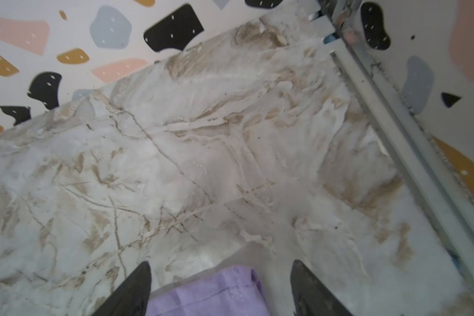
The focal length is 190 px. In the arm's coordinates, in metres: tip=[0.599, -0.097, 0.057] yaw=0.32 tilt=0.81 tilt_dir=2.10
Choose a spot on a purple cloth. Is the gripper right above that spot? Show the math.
Purple cloth: at (218, 303)
Where the gripper would land: (229, 261)
Gap right in the image ≈ -0.007 m
Gap up in the image ≈ -0.024 m
Image right, in the arm's axes = (cos(yaw), sin(yaw)) = (cos(0.32), sin(0.32)) = (0.949, 0.315)
Image up, in the arm's axes = (-sin(yaw), cos(yaw)) = (-0.315, 0.949)
Move = gap right × image right + gap up × image up = -0.007 × (0.949, 0.315) + (-0.024) × (-0.315, 0.949) = (0.001, -0.025) m
Goal = tip + move = (0.599, -0.097) + (0.001, -0.025) = (0.600, -0.122) m
Length of the move = √(0.001² + (-0.025)²) = 0.025 m
Lined up (within 0.02 m)? 0.025 ≥ 0.02, so no
